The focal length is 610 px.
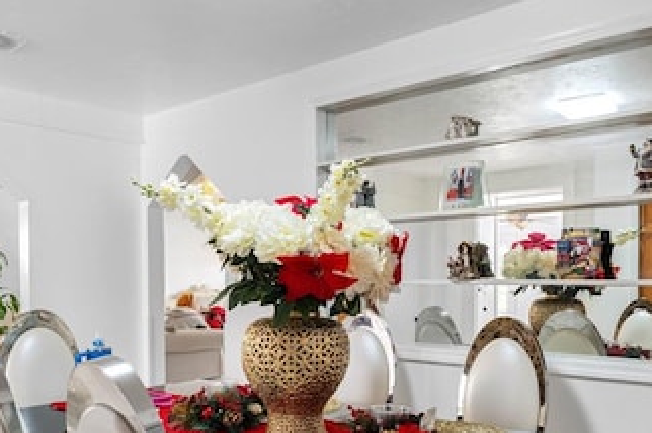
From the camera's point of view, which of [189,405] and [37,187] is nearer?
[189,405]

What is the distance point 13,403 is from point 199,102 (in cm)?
328

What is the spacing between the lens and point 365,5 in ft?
9.01

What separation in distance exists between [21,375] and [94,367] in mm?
1754

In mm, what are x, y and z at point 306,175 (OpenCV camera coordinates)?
(-93, -228, 3488)

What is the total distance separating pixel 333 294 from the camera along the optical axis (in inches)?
58.6

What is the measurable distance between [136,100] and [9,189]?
100cm

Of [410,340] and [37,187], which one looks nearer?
[410,340]

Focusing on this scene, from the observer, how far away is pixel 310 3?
2.75 meters

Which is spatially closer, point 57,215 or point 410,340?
point 410,340

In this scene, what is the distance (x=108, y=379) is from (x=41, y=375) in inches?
69.8

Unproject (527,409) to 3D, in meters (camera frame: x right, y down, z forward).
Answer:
(0.65, 0.63, 1.87)

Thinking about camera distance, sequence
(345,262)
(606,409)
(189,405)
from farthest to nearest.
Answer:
(606,409) → (189,405) → (345,262)

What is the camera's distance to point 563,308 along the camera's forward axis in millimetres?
2598

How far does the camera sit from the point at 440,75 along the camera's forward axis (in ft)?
9.58

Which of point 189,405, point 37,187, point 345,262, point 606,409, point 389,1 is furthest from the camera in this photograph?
point 37,187

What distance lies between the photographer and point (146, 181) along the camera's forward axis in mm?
4795

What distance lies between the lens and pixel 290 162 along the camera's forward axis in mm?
3617

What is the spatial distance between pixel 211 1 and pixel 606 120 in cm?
177

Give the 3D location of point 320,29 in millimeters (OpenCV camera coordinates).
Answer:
(-9, -902, 3032)

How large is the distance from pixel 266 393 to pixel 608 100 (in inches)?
75.2

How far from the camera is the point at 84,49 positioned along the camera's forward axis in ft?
11.4

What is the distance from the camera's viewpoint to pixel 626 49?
7.88 ft
